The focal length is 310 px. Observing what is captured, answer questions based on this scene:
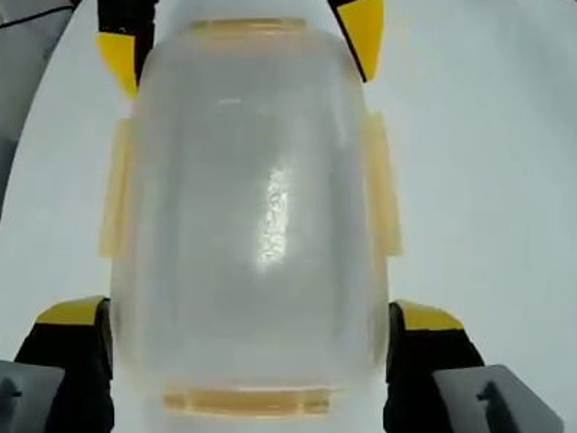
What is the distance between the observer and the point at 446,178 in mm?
202

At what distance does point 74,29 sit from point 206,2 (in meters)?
0.146

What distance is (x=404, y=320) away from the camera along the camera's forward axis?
0.094m

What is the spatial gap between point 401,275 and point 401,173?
0.225 feet

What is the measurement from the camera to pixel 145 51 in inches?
4.77

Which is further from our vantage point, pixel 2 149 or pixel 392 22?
pixel 392 22

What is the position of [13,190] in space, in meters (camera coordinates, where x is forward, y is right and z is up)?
(0.174, -0.220, 0.011)

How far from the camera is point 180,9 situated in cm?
22.2

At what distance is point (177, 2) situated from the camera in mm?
225

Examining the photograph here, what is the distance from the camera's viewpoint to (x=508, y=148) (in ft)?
0.703

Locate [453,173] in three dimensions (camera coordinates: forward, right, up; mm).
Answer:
(204, 124, 27)

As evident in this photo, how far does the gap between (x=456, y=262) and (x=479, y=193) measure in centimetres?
5.8

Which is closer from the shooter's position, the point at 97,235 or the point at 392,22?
the point at 97,235

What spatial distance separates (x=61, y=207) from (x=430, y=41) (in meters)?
0.345

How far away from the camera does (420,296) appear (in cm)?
18.3

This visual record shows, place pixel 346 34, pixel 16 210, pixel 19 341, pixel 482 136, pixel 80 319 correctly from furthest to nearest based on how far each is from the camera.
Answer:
pixel 482 136 > pixel 16 210 > pixel 19 341 > pixel 346 34 > pixel 80 319

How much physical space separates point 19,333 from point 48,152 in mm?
148

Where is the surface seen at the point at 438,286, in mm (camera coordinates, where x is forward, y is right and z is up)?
(185, 101, -49)

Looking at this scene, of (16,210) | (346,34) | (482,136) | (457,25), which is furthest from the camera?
(457,25)

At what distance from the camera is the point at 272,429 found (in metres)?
0.162

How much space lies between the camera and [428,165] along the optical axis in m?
0.203

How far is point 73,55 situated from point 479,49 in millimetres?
410

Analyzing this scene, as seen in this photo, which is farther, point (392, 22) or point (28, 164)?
point (392, 22)
